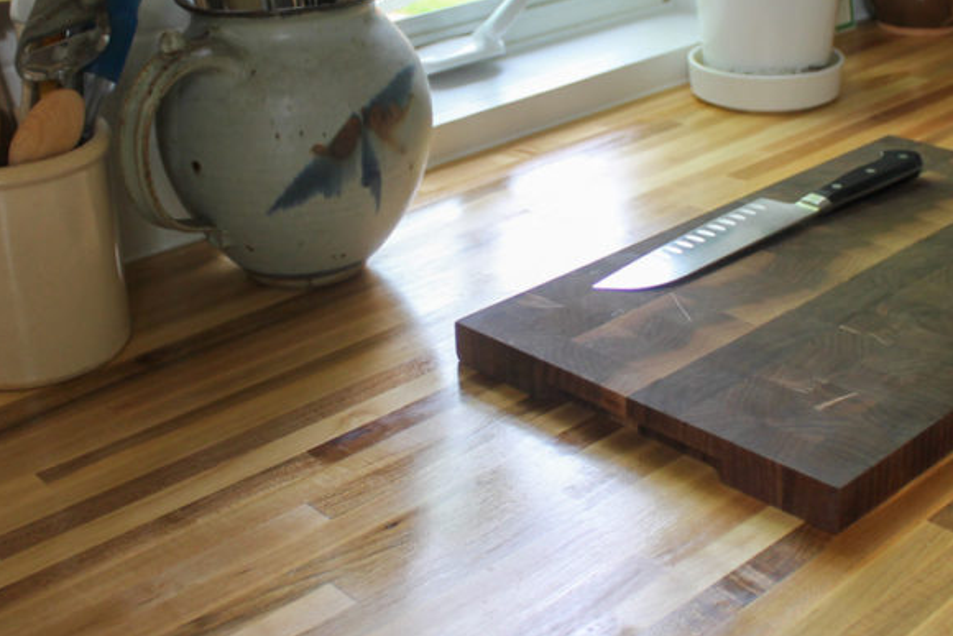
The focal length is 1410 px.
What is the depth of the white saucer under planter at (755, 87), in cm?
135.4
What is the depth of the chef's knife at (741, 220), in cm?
99.8
